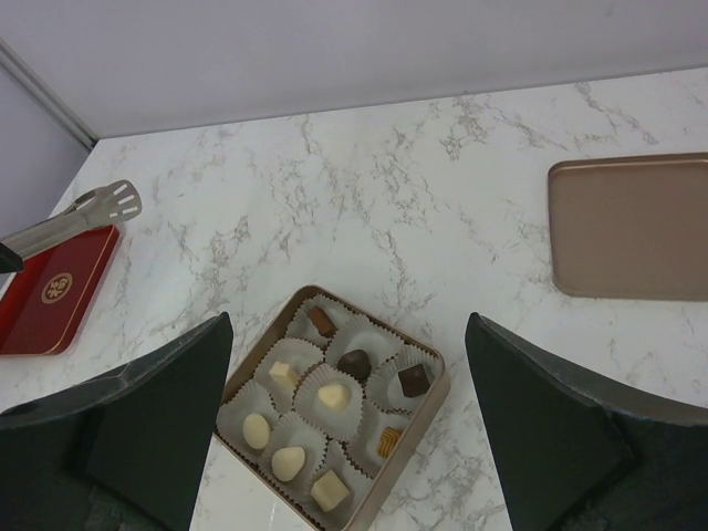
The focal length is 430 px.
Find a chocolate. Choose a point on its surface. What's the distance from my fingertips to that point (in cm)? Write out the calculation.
Where the fingertips would meet: at (346, 327), depth ≈ 14.9 cm
Chocolate: at (414, 381), depth ≈ 42.7 cm
Ahead = object depth - fingertip depth = 42.7 - 14.9 = 27.8 cm
Right of the fingertips ≈ 6.3 cm
Down from the fingertips ≈ 9.2 cm
Straight-line distance = √(ahead² + right² + down²) = √(27.8² + 6.3² + 9.2²) = 30.0 cm
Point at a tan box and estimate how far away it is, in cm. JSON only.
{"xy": [365, 513], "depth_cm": 35.6}
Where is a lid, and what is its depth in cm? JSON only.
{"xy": [48, 298], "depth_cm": 67.2}
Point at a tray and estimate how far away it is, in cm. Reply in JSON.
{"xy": [627, 218], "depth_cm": 47.6}
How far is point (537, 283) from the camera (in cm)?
46.5
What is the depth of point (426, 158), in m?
0.61
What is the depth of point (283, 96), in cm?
75.3
